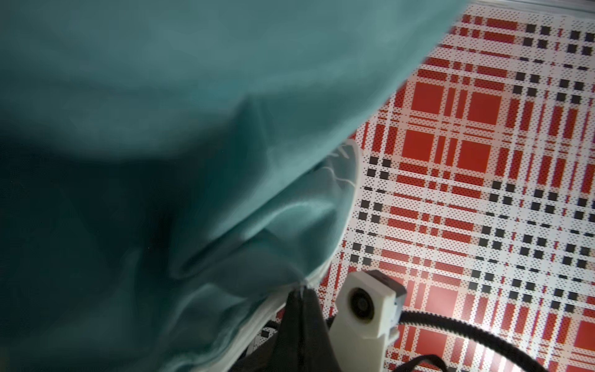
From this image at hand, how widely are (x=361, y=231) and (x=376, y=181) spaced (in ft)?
0.44

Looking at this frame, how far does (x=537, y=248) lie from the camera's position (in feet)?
1.73

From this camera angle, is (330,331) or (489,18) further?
(489,18)

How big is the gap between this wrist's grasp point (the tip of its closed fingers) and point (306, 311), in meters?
0.02

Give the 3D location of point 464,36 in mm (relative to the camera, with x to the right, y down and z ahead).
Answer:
(420, -351, 526)

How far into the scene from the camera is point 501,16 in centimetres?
51.5

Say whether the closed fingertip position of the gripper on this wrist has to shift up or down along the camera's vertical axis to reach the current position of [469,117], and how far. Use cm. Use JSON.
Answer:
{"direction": "up", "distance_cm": 21.1}

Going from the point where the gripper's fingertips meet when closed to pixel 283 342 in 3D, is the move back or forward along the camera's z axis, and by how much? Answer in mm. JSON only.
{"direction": "back", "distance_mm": 31}

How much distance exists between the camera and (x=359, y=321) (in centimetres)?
15.6

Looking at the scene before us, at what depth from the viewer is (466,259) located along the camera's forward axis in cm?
54.4

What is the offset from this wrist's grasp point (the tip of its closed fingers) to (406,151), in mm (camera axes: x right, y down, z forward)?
(285, -130, 455)

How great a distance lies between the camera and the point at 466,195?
0.54 meters

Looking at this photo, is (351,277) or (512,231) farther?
(512,231)

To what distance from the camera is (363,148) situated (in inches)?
22.11

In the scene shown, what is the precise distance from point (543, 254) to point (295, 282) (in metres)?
0.77

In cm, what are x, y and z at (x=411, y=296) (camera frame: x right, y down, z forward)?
(30.7, 28.6, 56.3)

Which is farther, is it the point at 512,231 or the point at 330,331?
the point at 512,231

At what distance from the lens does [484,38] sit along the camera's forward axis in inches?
20.52

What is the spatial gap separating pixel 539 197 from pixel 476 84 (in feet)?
1.01

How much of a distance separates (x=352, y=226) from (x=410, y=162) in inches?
8.67

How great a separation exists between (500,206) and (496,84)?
0.29 m

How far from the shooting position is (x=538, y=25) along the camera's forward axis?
1.667ft

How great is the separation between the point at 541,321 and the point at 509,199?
309 millimetres

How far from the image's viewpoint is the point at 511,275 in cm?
53.5

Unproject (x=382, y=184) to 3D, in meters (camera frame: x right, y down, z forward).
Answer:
(0.227, 0.001, 0.560)
